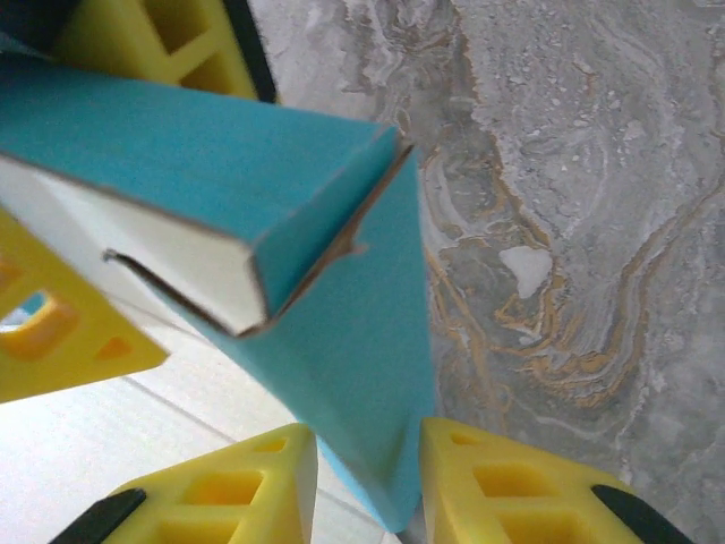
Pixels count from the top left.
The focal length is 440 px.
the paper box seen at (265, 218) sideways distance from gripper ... 0.4 inches to the left
